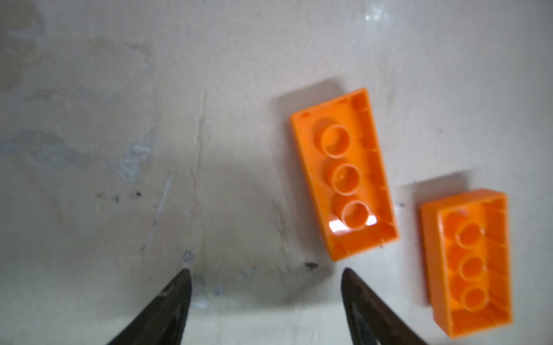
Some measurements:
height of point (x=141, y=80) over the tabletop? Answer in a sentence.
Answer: It's 0.0 cm up.
